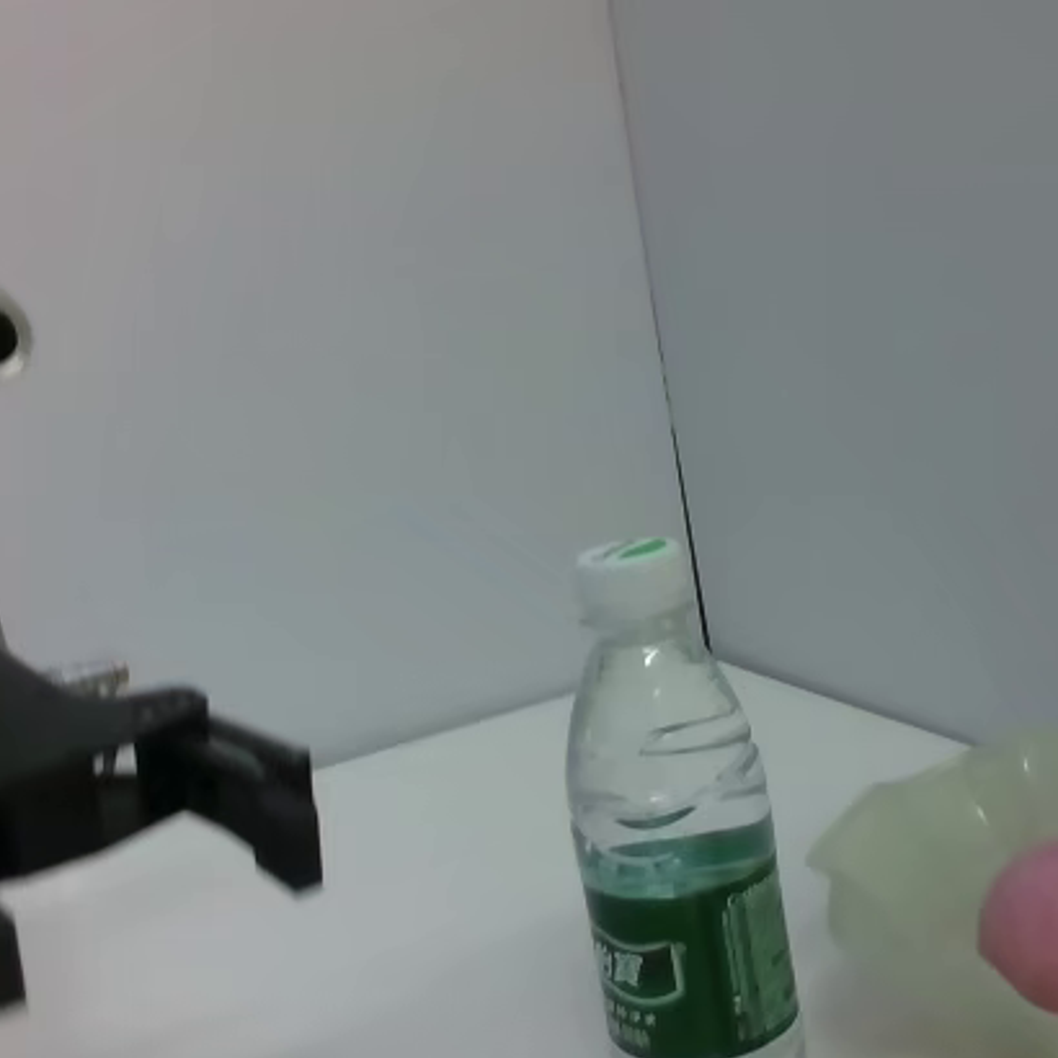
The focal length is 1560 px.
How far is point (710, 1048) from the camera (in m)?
0.458
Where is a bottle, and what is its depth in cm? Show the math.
Pixel: (669, 793)
Opposite edges: (576, 855), (770, 828)
Size in the image = sqrt((770 - 576)**2 + (855 - 828)**2) = 196 px
Physical size ~ 5.8 cm
Distance = focal length * physical size / size in the image = 1560 * 5.8 / 196 = 46.2 cm
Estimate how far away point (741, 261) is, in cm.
83.5
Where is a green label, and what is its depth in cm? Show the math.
Pixel: (698, 966)
Opposite edges: (602, 982), (788, 953)
Size in the image = sqrt((788 - 602)**2 + (982 - 953)**2) = 188 px
Physical size ~ 5.6 cm
Distance = focal length * physical size / size in the image = 1560 * 5.6 / 188 = 46.5 cm
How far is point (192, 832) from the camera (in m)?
0.826
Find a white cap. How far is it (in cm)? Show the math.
Pixel: (628, 581)
Opposite edges: (579, 590), (686, 572)
Size in the image = sqrt((686 - 579)**2 + (590 - 572)**2) = 109 px
Physical size ~ 3.1 cm
Distance = focal length * physical size / size in the image = 1560 * 3.1 / 109 = 44.4 cm
